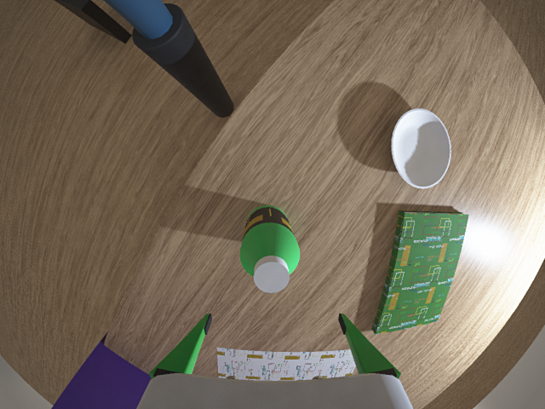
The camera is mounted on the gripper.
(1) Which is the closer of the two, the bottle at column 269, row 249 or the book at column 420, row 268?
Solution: the bottle
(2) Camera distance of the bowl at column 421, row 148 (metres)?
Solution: approx. 0.327 m
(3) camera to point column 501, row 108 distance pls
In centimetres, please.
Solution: approx. 31.8 cm
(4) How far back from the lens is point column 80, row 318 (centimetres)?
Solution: approx. 109.7 cm
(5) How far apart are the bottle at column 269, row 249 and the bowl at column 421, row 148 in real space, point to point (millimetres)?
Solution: approx. 300 mm
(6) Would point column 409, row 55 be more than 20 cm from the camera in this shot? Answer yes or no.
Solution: yes
